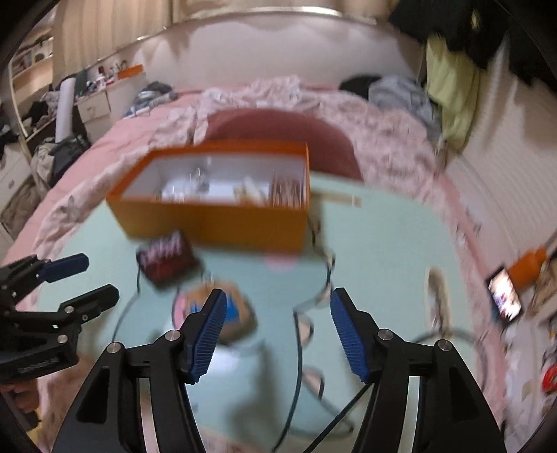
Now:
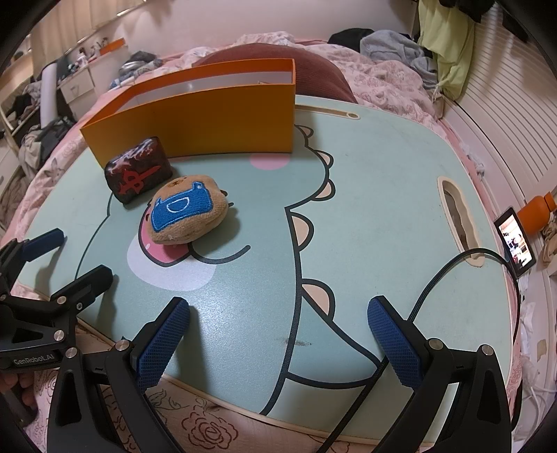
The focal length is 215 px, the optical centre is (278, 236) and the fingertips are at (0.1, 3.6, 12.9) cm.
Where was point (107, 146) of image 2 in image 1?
[132, 223]
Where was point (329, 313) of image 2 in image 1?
[319, 391]
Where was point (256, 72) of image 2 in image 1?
[272, 159]
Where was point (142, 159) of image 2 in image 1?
[172, 257]
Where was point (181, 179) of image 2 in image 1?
[211, 285]
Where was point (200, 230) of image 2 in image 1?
[229, 335]
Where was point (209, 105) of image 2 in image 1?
[232, 216]
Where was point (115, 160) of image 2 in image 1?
[147, 252]
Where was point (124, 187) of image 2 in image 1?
[155, 275]
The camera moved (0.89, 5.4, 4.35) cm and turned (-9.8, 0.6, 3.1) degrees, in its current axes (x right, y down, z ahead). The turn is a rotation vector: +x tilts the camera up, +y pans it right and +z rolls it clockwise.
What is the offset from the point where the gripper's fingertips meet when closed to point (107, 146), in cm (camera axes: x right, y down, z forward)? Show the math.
Same point in image 1: (132, 223)
Lens distortion: too large to triangulate
Depth ≈ 16.4 cm
Right of the camera ≈ -18.8 cm
Down from the camera ≈ -9.9 cm
Offset = (right, down, depth) - fingertips = (-18.8, -9.9, 16.4) - (0.1, 3.6, 12.9) = (-18.9, -13.5, 3.5) cm
Between the fingers? no
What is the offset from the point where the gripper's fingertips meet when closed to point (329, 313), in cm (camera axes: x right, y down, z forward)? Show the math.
Same point in image 1: (319, 391)
Lens distortion: too large to triangulate
Depth ≈ 11.1 cm
Right of the camera ≈ 2.8 cm
Down from the camera ≈ 4.2 cm
Offset = (right, down, depth) - fingertips = (2.8, 4.2, 11.1) - (0.1, 3.6, 12.9) = (2.7, 0.6, -1.8) cm
Between the fingers? maybe
